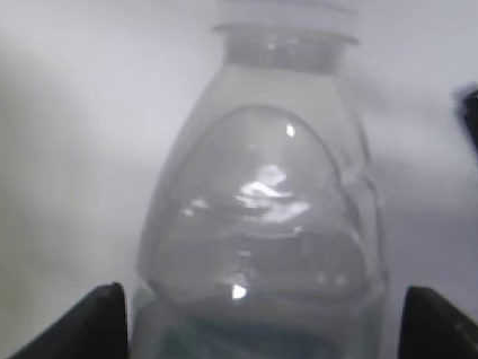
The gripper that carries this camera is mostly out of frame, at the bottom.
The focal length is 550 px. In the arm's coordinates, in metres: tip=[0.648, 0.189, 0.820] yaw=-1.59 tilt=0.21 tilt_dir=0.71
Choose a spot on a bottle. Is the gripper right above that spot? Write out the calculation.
Bottle: pixel (258, 299)
Where the gripper would land: (279, 277)
Gap right in the picture ~ -0.006 m
Gap up in the picture ~ -0.007 m
Picture right, in the arm's axes = (cos(yaw), sin(yaw)) = (cos(-1.59), sin(-1.59)) = (-0.019, -1.000)
Picture up, in the arm's axes = (-sin(yaw), cos(yaw)) = (1.000, -0.019)
Move = gap right * picture right + gap up * picture up = -0.006 * (-0.019, -1.000) + (-0.007) * (1.000, -0.019) = (-0.007, 0.006) m
Target = tip + move = (0.648, 0.189) + (-0.007, 0.006) = (0.641, 0.195) m
Length of the move = sqrt((-0.007)**2 + 0.006**2) = 0.009 m
Lined up (within 0.02 m)? 0.009 < 0.02, so yes
